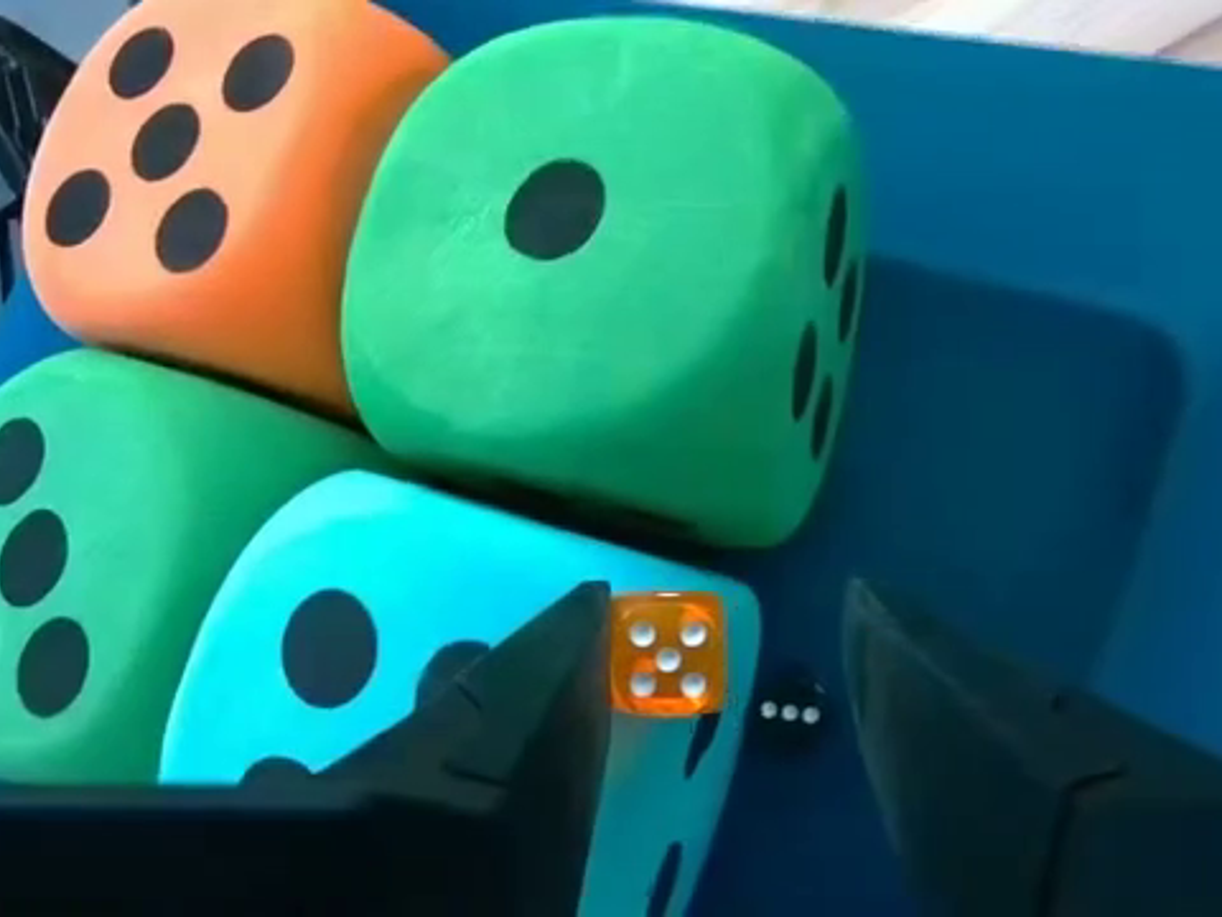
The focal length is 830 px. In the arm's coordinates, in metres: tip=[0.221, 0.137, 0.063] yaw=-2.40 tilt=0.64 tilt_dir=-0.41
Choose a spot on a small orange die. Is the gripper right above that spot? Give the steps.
Small orange die: at (665, 622)
Going straight down, the gripper lands at: (735, 609)
Offset right in the picture ≈ -0.008 m
Offset up in the picture ≈ -0.002 m
Picture right, in the arm's axes = (cos(yaw), sin(yaw)) = (cos(-2.40), sin(-2.40)) = (-0.737, -0.675)
Picture up, in the arm's axes = (-sin(yaw), cos(yaw)) = (0.675, -0.737)
Move = offset right * picture right + offset up * picture up = -0.008 * (-0.737, -0.675) + (-0.002) * (0.675, -0.737) = (0.005, 0.007) m
Goal = tip + move = (0.221, 0.137) + (0.005, 0.007) = (0.226, 0.144) m
Distance to move = sqrt(0.005^2 + 0.007^2) = 0.009 m
Lined up (within 0.02 m)? 0.009 < 0.02, so yes
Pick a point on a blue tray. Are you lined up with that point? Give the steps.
Blue tray: at (1157, 220)
Going straight down, the gripper lands at: (735, 609)
Offset right in the picture ≈ 0.069 m
Offset up in the picture ≈ 0.070 m
Picture right, in the arm's axes = (cos(yaw), sin(yaw)) = (cos(-2.40), sin(-2.40)) = (-0.737, -0.675)
Picture up, in the arm's axes = (-sin(yaw), cos(yaw)) = (0.675, -0.737)
Move = offset right * picture right + offset up * picture up = 0.069 * (-0.737, -0.675) + 0.070 * (0.675, -0.737) = (-0.004, -0.098) m
Goal = tip + move = (0.221, 0.137) + (-0.004, -0.098) = (0.217, 0.039) m
Distance to move = sqrt((-0.004)^2 + (-0.098)^2) = 0.098 m
Lined up (within 0.02 m)? 0.098 >= 0.02, so no
